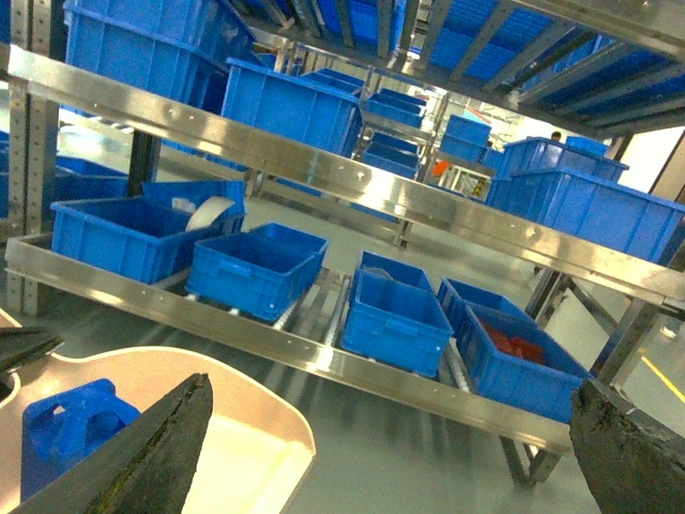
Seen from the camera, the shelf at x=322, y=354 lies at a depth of 129.5 cm.
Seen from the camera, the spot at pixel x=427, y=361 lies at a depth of 132.5 cm.
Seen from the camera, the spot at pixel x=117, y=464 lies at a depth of 6.9 cm.
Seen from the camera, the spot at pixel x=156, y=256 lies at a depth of 127.8 cm.
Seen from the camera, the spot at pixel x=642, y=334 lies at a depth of 125.9 cm.
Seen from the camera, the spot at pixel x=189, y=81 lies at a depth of 122.7 cm.
